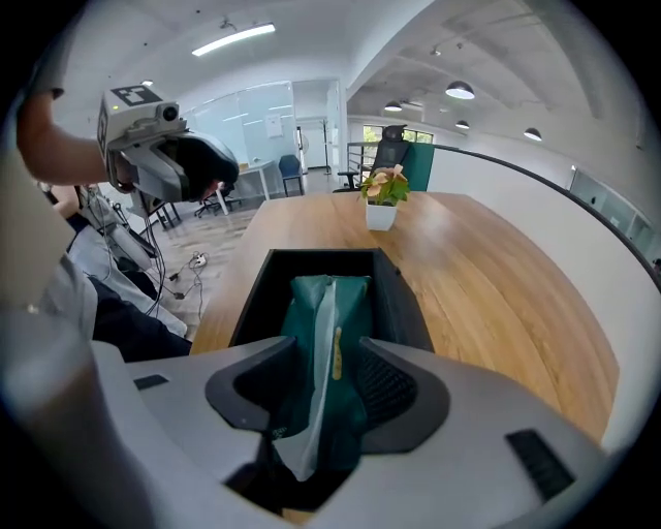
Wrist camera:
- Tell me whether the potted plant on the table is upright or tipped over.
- The potted plant is standing upright.
- Would the tissues seen at (346, 309) be more than 0.09 m from the camera in this shot? (Y/N)
- Y
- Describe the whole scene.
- A gripper holds a green package over a black container on a wooden table in a bright, white-walled office. A potted plant with peach-coloured flowers stands further along the table, and a person on the left has a grey and black device at their hand. Chairs, glass panels and hanging lamps can be seen in the background.
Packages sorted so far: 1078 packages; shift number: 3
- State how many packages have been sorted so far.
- 1078 packages
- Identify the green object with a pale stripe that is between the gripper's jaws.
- It is a soft green plastic package that looks like a pack of tissues.
